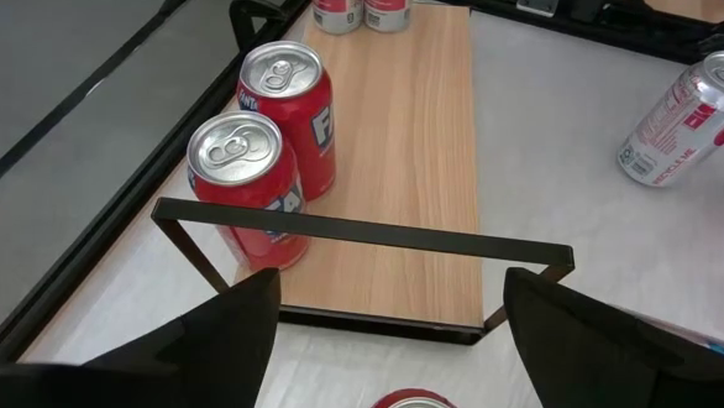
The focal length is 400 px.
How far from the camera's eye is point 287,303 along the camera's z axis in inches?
11.94

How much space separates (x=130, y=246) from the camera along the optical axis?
37.3 centimetres

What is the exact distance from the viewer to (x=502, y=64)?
1.683 ft

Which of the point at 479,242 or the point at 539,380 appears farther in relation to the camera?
the point at 479,242

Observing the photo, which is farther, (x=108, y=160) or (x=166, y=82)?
(x=166, y=82)

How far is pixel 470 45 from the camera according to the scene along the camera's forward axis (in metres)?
0.469

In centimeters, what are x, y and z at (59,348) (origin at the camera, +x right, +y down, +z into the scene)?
(-25.5, 12.1, 32.4)

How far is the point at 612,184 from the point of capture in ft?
1.386

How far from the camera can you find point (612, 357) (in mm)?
67

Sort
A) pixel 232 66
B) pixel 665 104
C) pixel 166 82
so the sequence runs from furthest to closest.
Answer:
pixel 166 82, pixel 232 66, pixel 665 104

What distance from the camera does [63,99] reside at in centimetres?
161.1

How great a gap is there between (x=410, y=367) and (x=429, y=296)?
6.5 centimetres

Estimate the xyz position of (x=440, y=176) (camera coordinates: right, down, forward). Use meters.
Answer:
(0.072, -0.025, 0.370)

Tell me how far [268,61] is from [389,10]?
240 millimetres

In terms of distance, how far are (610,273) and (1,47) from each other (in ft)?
8.072

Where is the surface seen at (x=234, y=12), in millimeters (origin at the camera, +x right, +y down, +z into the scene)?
(-172, -256, 536)

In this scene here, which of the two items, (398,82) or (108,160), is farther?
(108,160)

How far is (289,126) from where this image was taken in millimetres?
255

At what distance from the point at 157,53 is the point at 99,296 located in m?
1.729

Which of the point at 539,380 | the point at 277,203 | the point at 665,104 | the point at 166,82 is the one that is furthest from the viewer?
the point at 166,82

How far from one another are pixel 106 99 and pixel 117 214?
1.540 meters

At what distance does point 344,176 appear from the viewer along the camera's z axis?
368 millimetres

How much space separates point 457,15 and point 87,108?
5.413 feet
